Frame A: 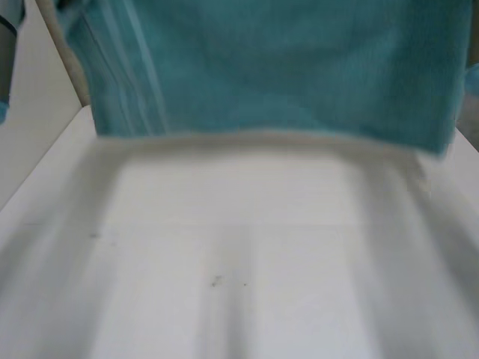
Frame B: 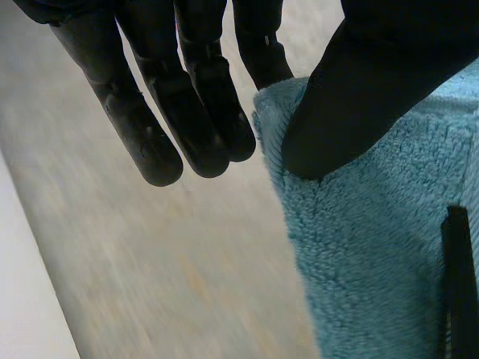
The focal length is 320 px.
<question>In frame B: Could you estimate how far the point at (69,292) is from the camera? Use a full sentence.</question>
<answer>The point at (69,292) appears at a camera distance of 22.5 in.</answer>
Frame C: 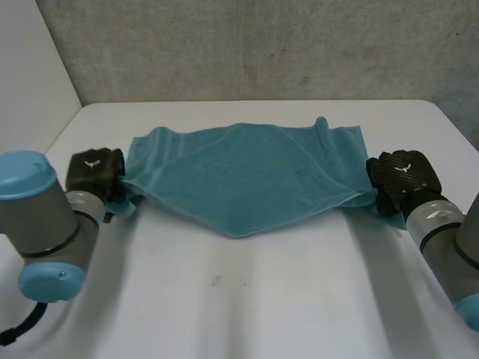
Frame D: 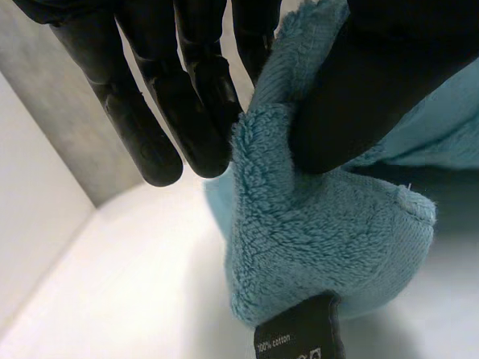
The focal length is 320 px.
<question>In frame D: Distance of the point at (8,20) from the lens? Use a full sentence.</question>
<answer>Measured from the camera, the point at (8,20) is 21.7 in away.</answer>
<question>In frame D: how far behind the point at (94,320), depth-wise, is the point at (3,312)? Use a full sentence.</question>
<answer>Taking the point at (94,320) as the reference, the point at (3,312) is farther away by 2.8 in.</answer>
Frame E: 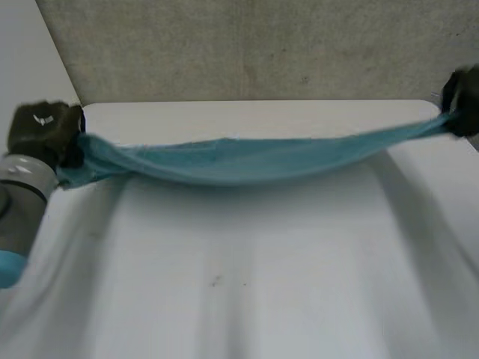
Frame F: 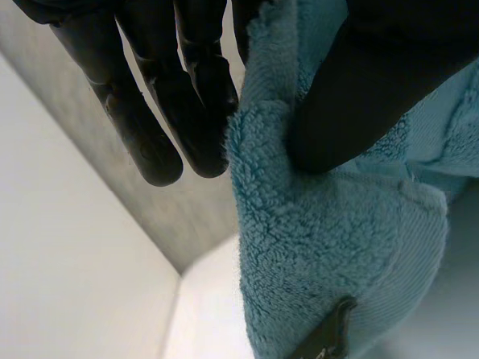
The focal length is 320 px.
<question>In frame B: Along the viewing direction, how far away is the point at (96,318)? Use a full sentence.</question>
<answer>Along the camera's viewing axis, the point at (96,318) is 21.5 in out.</answer>
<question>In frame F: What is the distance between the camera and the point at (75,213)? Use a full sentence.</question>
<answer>The distance from the camera to the point at (75,213) is 20.2 in.</answer>
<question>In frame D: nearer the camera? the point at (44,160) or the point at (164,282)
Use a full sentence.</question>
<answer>Looking at the point at (44,160) and the point at (164,282), what sits nearer the lens is the point at (164,282).</answer>
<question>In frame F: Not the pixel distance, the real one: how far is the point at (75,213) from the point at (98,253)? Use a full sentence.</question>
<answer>The point at (75,213) and the point at (98,253) are 3.0 in apart.</answer>
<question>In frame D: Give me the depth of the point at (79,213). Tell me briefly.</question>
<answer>The scene depth at the point at (79,213) is 23.4 in.</answer>
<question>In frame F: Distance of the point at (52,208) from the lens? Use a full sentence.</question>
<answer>The estimated depth of the point at (52,208) from the camera is 18.7 in.</answer>
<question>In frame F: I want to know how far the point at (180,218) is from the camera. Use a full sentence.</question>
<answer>Relative to the camera, the point at (180,218) sits at a depth of 27.4 in.</answer>
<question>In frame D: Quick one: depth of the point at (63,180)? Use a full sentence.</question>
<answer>The estimated depth of the point at (63,180) from the camera is 23.3 in.</answer>
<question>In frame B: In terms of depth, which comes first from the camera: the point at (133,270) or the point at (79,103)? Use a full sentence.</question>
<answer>Between the point at (133,270) and the point at (79,103), the one closer to the camera is the point at (133,270).</answer>
